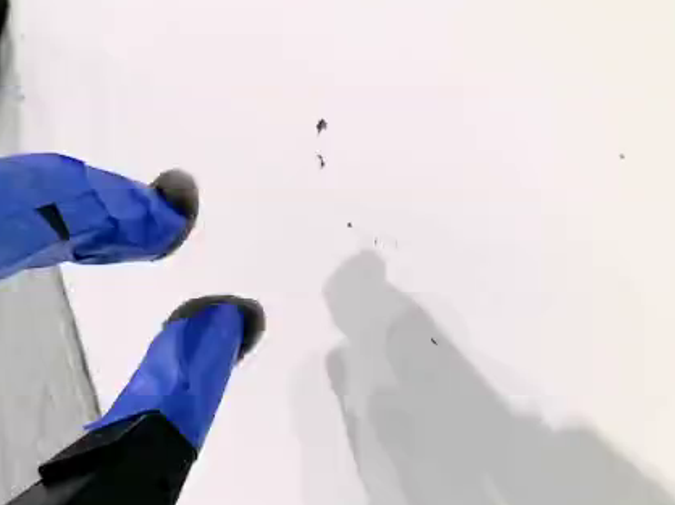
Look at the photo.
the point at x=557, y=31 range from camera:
0.118 m.
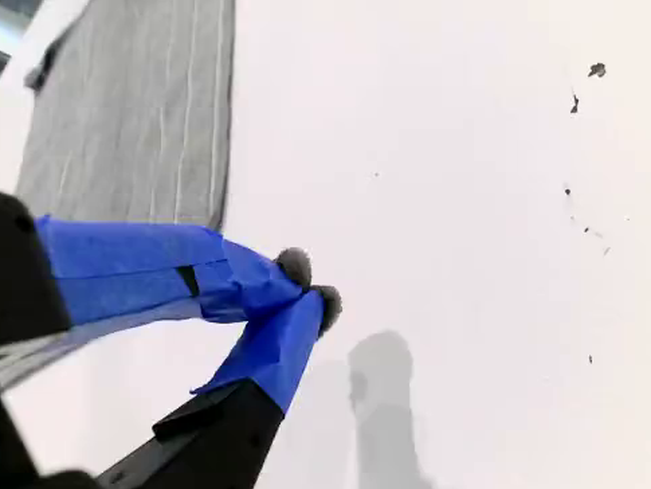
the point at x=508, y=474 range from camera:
0.116 m.
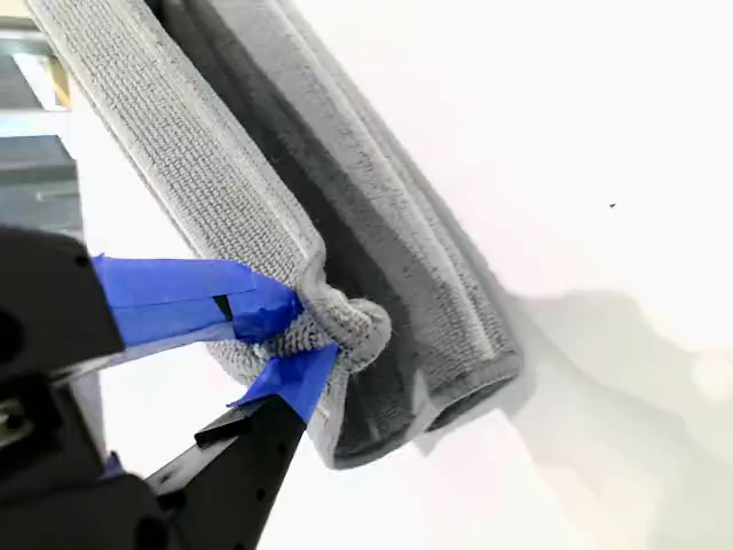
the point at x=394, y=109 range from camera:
0.184 m.
